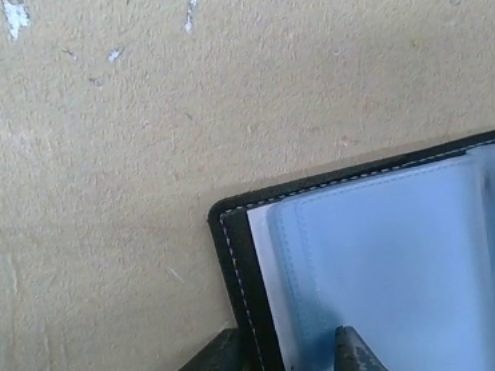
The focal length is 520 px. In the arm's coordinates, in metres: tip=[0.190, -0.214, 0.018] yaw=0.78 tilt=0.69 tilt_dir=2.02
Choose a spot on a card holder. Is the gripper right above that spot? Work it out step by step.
Card holder: pixel (476, 256)
Spot straight below the gripper: (287, 338)
Gap right in the image ≈ 0.059 m
Gap up in the image ≈ 0.021 m
Image right, in the arm's axes = (cos(yaw), sin(yaw)) = (cos(0.78), sin(0.78)) = (0.711, 0.703)
Image up, in the arm's axes = (-sin(yaw), cos(yaw)) = (-0.703, 0.711)
Move = gap right * image right + gap up * image up = 0.059 * (0.711, 0.703) + 0.021 * (-0.703, 0.711) = (0.027, 0.056) m
Goal = tip + move = (0.190, -0.214) + (0.027, 0.056) = (0.217, -0.158) m
Length of the move = sqrt(0.027^2 + 0.056^2) = 0.062 m
Lined up (within 0.02 m)? 0.062 >= 0.02, so no
